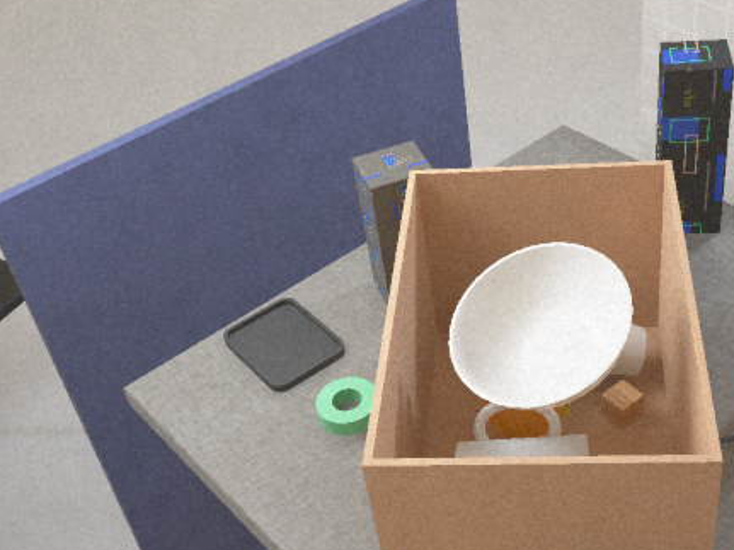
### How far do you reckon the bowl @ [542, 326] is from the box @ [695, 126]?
About 0.380 m apart.

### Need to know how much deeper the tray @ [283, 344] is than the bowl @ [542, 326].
Depth difference is 0.275 m.

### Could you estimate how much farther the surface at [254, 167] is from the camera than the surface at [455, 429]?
It's 0.397 m deeper.

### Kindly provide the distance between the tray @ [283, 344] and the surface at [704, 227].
Somewhere around 0.524 m.

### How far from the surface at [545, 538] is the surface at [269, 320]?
Straight line: 0.529 m.

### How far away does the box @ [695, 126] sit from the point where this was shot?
1.176 m, roughly.

